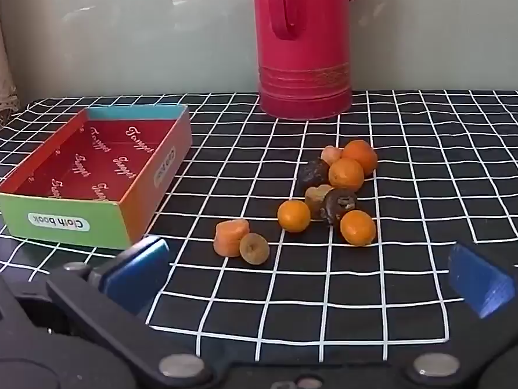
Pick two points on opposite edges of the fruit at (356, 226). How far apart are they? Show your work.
True span ≈ 3.4 cm
Opposite edges: (344, 214), (371, 241)
Apparent span = √((371 - 344)² + (241 - 214)²) = 38 px
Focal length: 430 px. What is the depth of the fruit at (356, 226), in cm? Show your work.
Depth = focal length × true span / apparent span = 430 × 3.4 / 38 = 38.5 cm
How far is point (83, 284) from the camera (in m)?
0.077
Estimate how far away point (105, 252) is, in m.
0.372
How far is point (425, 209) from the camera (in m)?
0.425
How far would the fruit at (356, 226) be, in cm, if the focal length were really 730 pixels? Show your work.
Depth = focal length × true span / apparent span = 730 × 3.4 / 38 = 65.3 cm
